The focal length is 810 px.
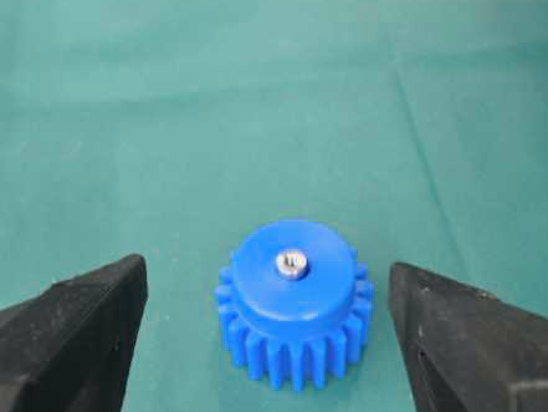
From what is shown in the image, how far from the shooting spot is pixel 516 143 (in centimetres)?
42.0

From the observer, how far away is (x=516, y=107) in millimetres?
437

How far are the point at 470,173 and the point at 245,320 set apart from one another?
0.503 feet

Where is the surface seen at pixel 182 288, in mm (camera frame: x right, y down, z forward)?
(-42, 38, 368)

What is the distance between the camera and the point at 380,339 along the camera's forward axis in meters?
0.348

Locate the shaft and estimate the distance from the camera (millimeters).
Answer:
(291, 265), 323 millimeters

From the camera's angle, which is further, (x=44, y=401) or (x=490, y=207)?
(x=490, y=207)

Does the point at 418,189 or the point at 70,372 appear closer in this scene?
the point at 70,372

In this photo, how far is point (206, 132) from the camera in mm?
432

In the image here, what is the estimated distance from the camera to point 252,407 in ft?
1.080

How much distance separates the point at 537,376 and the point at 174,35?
1.360 feet

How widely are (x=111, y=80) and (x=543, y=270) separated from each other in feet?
0.836

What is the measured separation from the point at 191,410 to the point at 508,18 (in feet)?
0.993

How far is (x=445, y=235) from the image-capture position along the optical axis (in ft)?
1.257

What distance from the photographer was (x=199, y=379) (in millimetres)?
338

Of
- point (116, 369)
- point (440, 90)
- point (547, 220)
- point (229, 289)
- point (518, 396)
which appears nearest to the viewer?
point (518, 396)

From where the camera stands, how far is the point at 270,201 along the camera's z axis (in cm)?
40.0

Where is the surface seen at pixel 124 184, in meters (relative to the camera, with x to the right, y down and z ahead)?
(-0.075, -0.011, 0.410)
